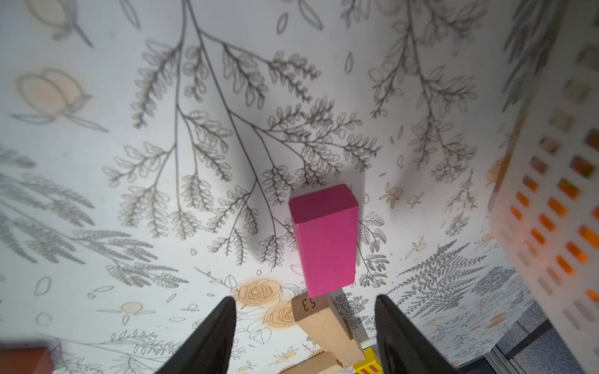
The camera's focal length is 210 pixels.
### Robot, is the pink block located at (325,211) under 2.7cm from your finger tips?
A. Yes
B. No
B. No

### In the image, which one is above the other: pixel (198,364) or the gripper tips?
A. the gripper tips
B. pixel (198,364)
A. the gripper tips

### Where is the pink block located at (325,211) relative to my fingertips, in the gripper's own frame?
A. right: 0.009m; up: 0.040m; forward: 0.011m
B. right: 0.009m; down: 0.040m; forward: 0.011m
A. right: 0.009m; up: 0.040m; forward: 0.011m

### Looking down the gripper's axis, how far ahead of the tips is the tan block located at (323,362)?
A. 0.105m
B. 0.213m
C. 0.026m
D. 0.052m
D. 0.052m

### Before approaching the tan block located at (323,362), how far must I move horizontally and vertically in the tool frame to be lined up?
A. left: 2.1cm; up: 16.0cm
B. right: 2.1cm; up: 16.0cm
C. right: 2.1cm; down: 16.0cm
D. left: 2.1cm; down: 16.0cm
C. right: 2.1cm; down: 16.0cm

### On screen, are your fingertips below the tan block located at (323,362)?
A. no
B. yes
A. no

